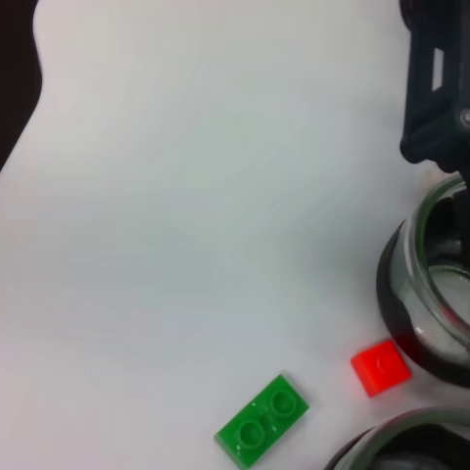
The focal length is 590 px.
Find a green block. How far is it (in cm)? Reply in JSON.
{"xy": [261, 419], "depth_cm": 21.2}
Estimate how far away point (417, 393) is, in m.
0.23
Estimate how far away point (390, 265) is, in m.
0.22
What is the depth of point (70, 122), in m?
0.27
